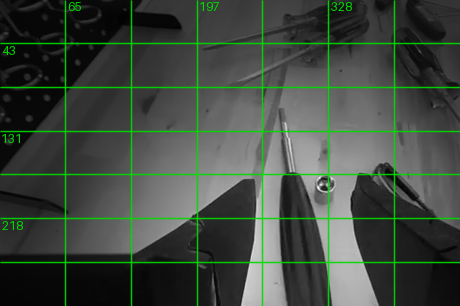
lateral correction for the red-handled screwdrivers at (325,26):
right
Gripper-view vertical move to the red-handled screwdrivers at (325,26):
up
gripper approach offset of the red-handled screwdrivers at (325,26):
29.5 centimeters
